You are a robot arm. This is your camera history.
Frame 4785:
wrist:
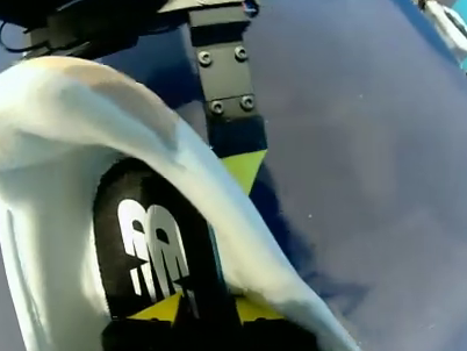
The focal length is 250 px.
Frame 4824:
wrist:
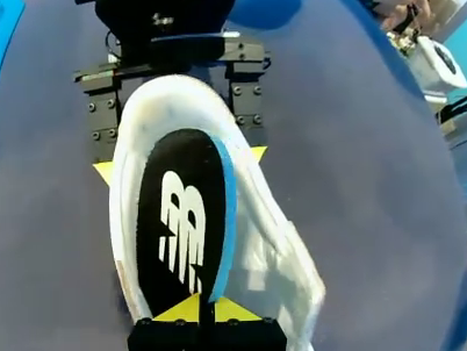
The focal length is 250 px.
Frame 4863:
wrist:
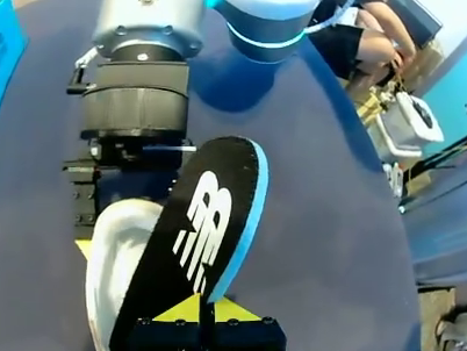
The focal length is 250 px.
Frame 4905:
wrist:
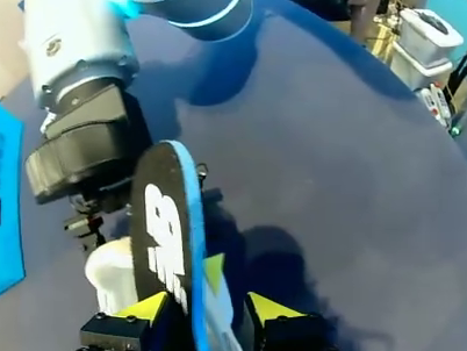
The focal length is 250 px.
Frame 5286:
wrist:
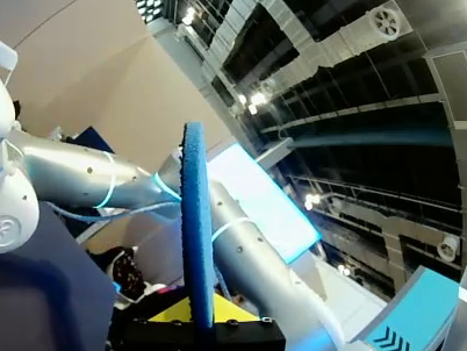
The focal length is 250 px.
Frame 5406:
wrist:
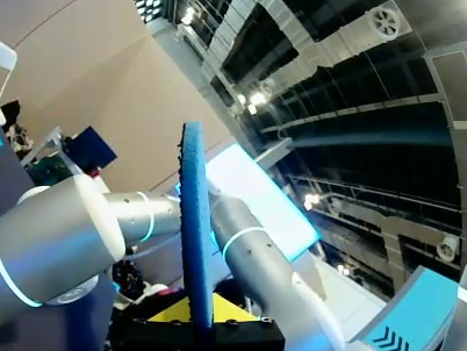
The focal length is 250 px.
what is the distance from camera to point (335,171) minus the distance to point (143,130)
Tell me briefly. I'd say 195.6 in.
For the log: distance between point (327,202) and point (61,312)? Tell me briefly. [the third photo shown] They're about 13.9 in apart.
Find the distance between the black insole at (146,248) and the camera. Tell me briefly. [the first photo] The depth is 4.2 in.
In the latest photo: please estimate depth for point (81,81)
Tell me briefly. Close to 80.3 in.
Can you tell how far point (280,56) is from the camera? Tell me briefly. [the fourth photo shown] 13.2 in.
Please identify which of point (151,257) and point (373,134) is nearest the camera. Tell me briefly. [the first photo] That would be point (151,257).
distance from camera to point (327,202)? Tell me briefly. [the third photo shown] About 12.6 in from the camera.
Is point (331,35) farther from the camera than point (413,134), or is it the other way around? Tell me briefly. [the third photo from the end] Point (331,35) is the farther one.
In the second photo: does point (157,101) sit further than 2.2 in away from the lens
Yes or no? yes
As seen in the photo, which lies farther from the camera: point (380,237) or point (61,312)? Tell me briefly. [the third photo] Point (380,237) sits farther back.
